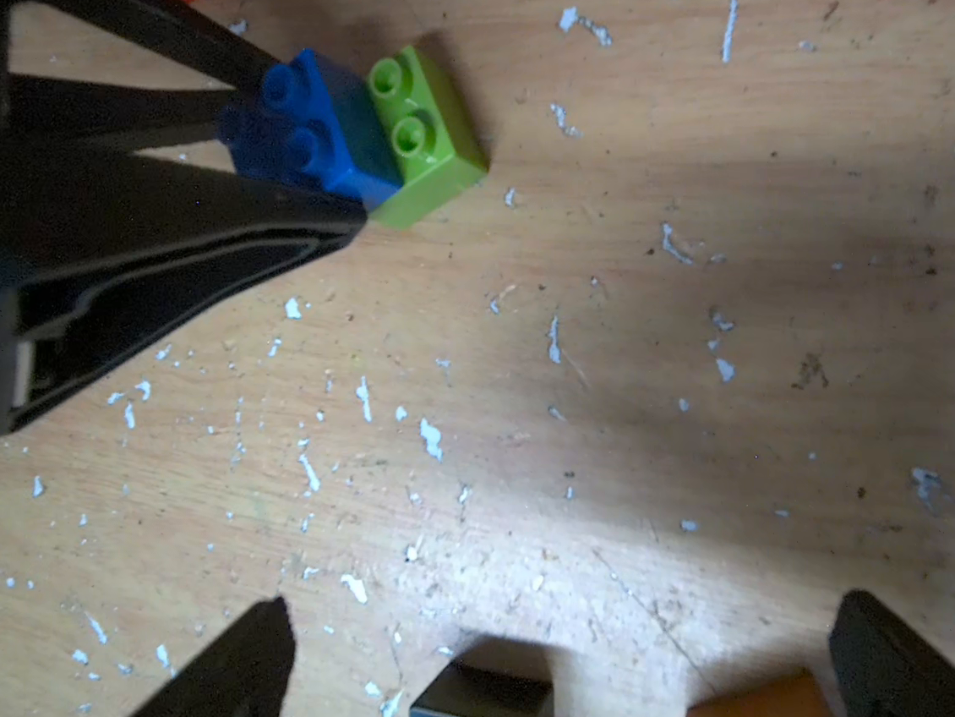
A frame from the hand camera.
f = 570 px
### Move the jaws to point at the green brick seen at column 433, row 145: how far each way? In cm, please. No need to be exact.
left 3; up 6

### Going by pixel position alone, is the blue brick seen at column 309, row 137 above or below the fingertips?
above

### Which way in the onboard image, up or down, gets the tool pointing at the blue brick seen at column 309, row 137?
up

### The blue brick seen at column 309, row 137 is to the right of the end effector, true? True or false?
false

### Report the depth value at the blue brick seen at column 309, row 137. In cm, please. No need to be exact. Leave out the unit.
13

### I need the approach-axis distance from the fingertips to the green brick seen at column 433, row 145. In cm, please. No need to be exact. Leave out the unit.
8

